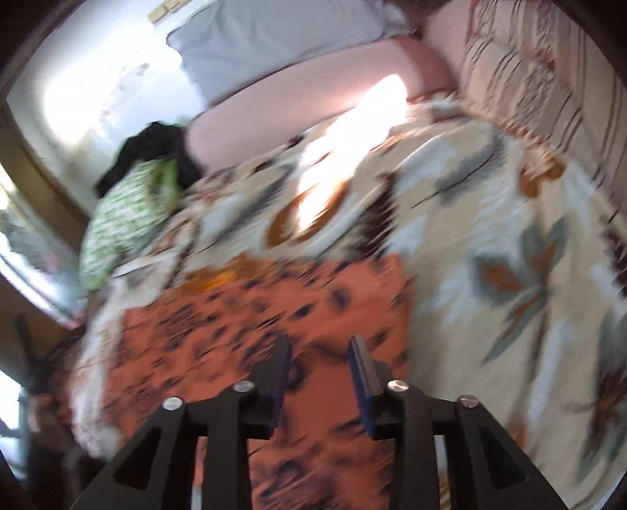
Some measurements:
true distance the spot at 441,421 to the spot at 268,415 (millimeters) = 57
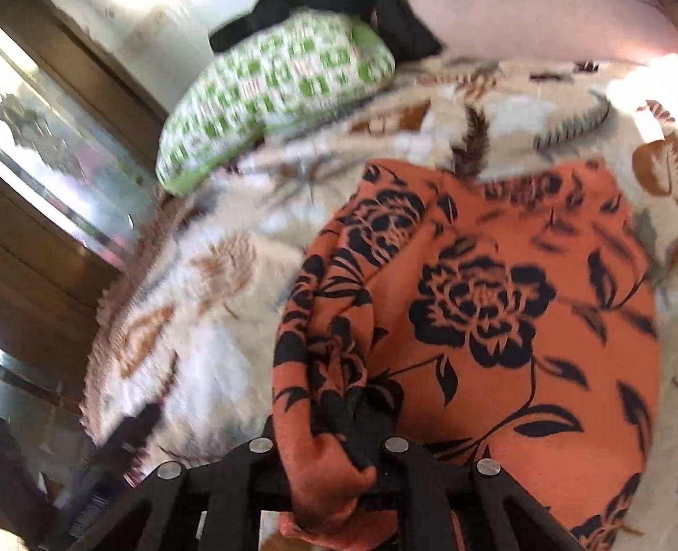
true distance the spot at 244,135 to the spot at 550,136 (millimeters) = 470
